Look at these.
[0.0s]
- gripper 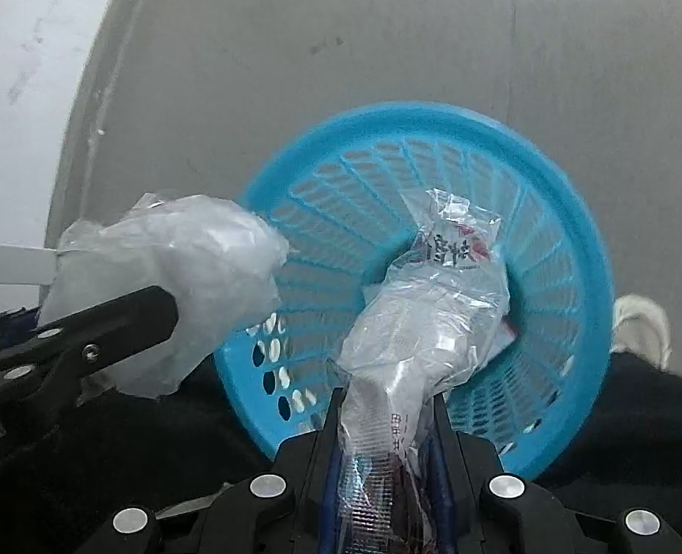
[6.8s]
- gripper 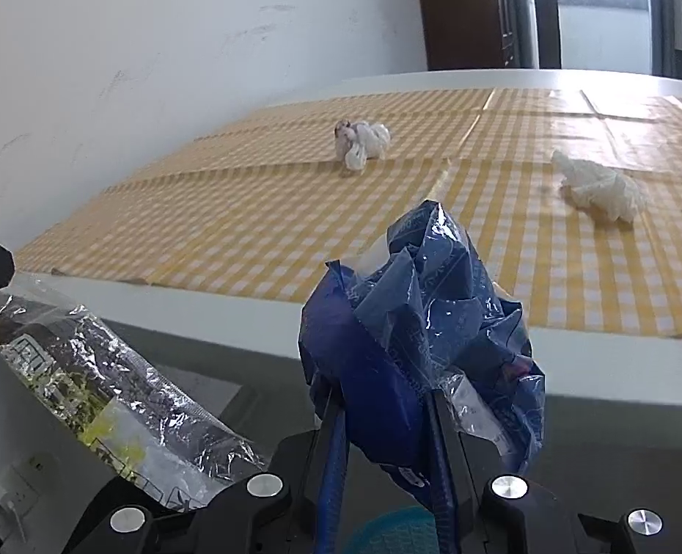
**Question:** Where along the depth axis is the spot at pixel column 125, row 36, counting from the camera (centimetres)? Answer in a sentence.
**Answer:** The distance from the camera to the spot at pixel column 125, row 36 is 75.8cm.

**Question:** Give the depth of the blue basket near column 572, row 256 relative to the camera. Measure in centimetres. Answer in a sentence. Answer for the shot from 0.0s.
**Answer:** The z-distance from the camera to the blue basket near column 572, row 256 is 24.6cm.

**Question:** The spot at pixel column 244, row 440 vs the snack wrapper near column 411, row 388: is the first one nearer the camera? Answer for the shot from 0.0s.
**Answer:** No

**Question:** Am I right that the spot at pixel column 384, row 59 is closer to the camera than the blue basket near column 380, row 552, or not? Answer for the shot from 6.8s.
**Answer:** No

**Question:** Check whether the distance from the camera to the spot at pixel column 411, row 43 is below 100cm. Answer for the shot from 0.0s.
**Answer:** Yes

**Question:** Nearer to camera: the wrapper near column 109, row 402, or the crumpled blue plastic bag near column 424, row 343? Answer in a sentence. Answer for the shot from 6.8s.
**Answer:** Between the wrapper near column 109, row 402 and the crumpled blue plastic bag near column 424, row 343, the lens is nearest to the crumpled blue plastic bag.

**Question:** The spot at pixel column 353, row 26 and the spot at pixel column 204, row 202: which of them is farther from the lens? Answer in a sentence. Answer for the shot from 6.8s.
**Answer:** Of the spot at pixel column 353, row 26 and the spot at pixel column 204, row 202, the more remote from the camera is the spot at pixel column 353, row 26.

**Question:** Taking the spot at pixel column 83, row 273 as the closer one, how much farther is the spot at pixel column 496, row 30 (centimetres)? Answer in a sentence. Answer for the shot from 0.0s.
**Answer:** The depth gap between the spot at pixel column 83, row 273 and the farther spot at pixel column 496, row 30 is 35.9cm.

